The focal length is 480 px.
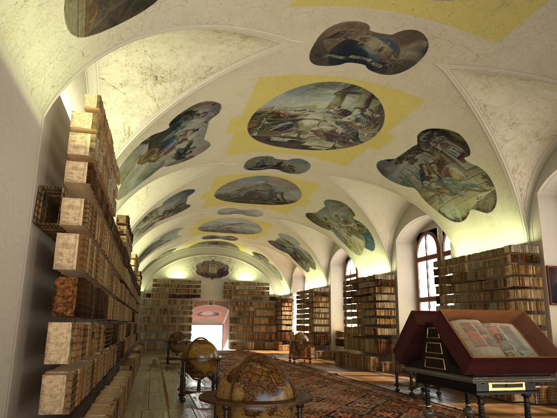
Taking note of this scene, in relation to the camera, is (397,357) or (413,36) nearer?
(397,357)

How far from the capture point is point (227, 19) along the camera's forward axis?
8.12m

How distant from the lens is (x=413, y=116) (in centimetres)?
1271

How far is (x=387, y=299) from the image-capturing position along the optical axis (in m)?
19.7

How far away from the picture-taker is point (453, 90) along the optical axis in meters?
11.2

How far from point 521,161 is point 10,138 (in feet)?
39.0

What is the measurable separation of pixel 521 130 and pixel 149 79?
8919 millimetres

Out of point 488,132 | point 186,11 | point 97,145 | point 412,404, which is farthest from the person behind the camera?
point 488,132

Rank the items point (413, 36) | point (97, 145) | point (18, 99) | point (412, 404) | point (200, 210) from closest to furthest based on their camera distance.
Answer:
point (18, 99)
point (97, 145)
point (413, 36)
point (412, 404)
point (200, 210)

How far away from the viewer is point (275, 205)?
23257 mm

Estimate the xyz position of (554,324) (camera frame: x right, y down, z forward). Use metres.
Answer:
(6.94, 2.66, 12.12)

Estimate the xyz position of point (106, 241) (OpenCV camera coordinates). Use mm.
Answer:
(-3098, 410, 8706)

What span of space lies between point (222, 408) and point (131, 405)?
6.54 metres

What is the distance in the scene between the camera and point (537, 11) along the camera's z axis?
8.48 meters

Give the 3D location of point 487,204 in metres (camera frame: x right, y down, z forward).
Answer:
(6.01, -0.40, 13.89)

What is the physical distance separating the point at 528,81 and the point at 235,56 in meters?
6.24

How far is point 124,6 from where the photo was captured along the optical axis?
6099 millimetres

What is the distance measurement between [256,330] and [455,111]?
2613cm

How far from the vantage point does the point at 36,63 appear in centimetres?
512

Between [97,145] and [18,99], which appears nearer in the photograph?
[18,99]

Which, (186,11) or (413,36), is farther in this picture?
(413,36)

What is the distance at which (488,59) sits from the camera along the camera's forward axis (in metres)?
9.93

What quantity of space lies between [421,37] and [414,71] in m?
1.24
